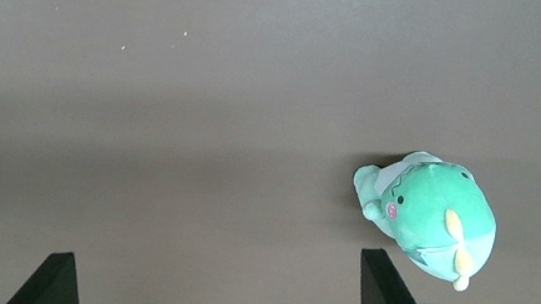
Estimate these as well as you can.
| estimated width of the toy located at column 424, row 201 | 14 cm |
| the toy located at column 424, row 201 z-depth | 45 cm |
